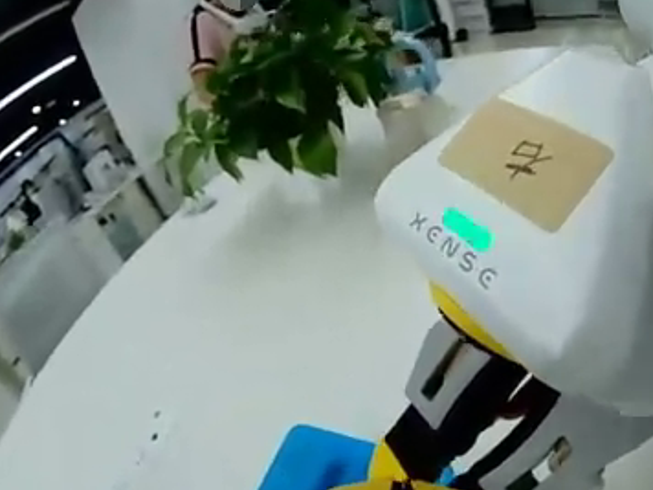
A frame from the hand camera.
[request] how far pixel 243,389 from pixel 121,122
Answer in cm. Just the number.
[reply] 352.0
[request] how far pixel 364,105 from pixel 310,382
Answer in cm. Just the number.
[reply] 40.0
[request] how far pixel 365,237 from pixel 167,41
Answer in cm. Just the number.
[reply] 309.7
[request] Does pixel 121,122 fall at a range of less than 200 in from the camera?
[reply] Yep.
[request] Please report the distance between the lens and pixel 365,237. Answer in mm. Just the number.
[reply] 519
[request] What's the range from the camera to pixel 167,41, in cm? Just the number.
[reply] 269.5
